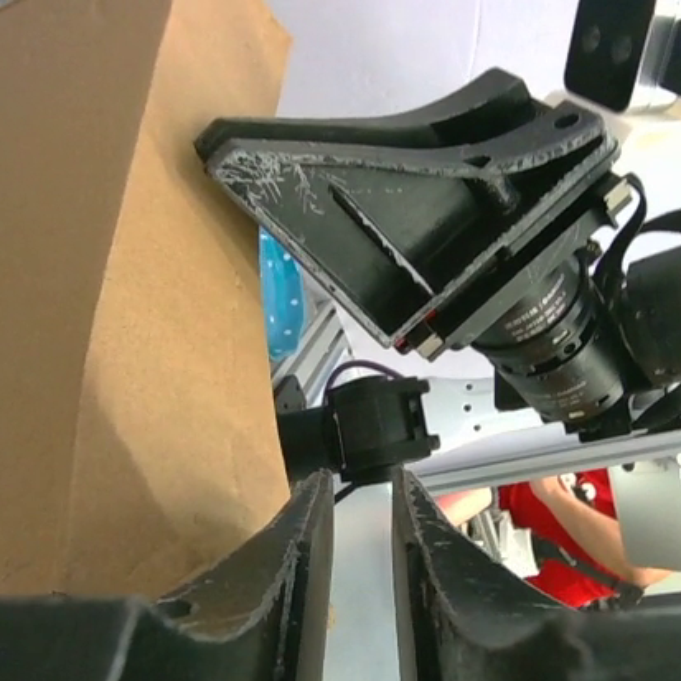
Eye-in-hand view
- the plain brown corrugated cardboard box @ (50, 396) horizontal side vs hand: Left
